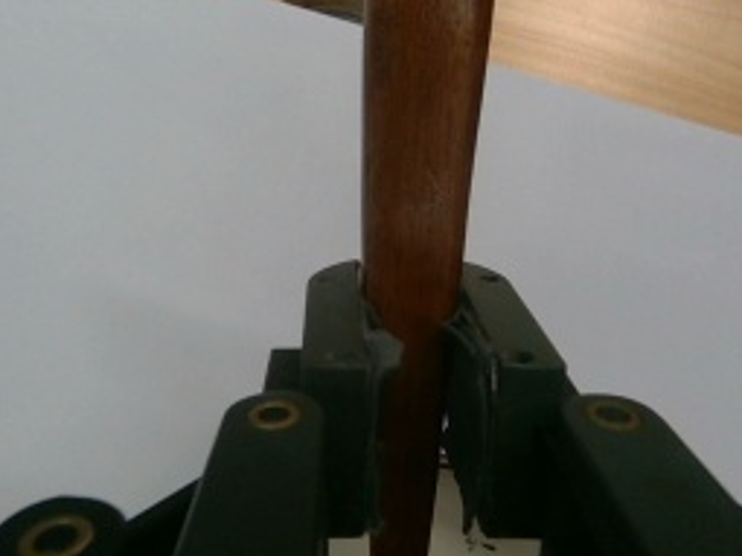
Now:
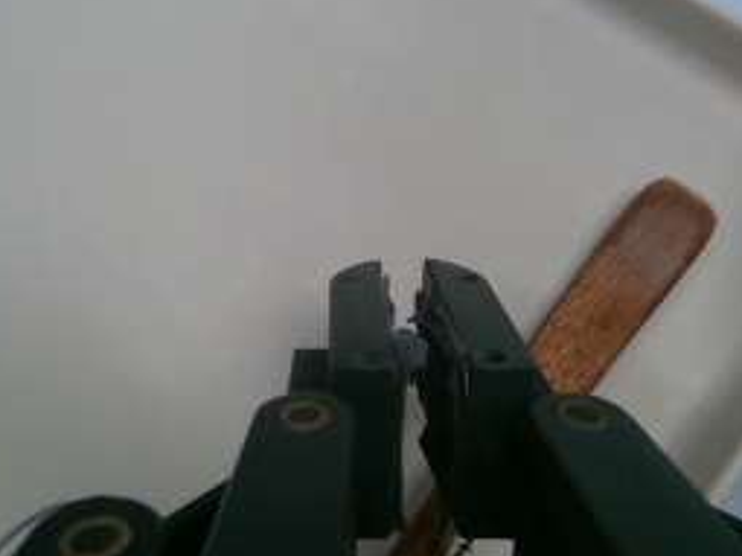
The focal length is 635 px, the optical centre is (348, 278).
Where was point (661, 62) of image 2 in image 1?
out of view
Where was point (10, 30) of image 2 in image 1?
out of view
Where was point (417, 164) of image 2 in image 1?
out of view
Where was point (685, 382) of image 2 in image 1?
out of view
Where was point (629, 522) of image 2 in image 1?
on the gripper
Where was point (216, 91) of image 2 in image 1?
out of view
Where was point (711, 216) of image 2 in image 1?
out of view
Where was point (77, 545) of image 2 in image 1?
on the gripper
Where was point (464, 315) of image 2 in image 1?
on the gripper
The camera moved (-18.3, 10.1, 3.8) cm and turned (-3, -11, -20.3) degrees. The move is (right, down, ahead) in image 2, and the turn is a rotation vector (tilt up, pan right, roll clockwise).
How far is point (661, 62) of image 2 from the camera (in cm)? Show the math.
Match in image 1: out of view, so can't triangulate
Estimated depth ≈ 14.6 cm
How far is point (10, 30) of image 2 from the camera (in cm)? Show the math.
Match in image 1: out of view, so can't triangulate
Estimated depth ≈ 15.8 cm
